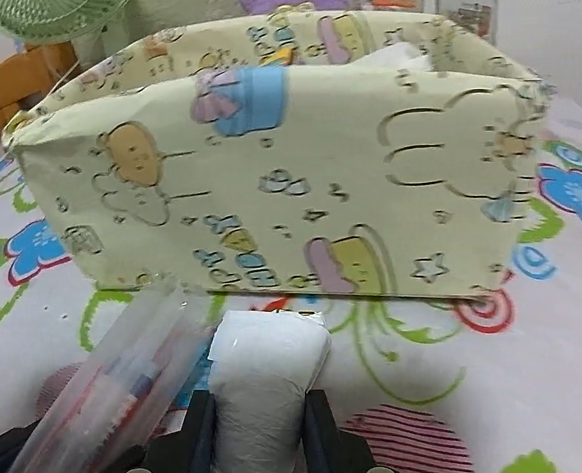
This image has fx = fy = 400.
Prompt: Looking at this photo, what's the depth of point (564, 459) in cm?
Response: 10.1

Prompt: Tell me the distance from the camera to the flowered tabletop at (550, 409). Measure in cm.
Response: 11.7

Prompt: Where along the depth axis is point (335, 61), counting from the camera in cm?
Response: 23.5

Prompt: is the camera less than 30 cm away from point (156, 147)
Answer yes or no.
Response: yes

Prompt: How far does the camera sit from point (333, 257) in cm?
Response: 14.8

Prompt: Please identify which of point (20, 255) and point (6, 336) is nearest the camera.
Response: point (6, 336)

